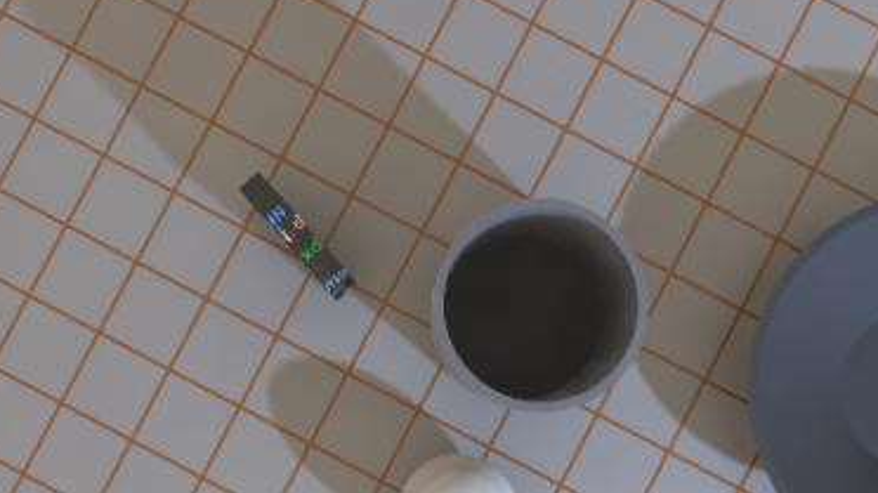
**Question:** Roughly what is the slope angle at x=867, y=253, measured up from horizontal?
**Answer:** 40°.

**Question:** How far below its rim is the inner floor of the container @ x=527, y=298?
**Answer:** 9.9 cm.

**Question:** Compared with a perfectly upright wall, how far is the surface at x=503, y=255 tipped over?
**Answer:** 90°.

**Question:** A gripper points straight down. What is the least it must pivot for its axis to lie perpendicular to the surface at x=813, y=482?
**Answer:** 41°.

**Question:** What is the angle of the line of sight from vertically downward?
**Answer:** 5°.

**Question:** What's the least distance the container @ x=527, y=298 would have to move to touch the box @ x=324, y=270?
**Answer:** 3.2 cm.

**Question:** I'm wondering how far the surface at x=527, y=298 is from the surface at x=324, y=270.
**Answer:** 9.2 cm.

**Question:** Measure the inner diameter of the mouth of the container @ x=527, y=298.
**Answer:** 6.9 cm.

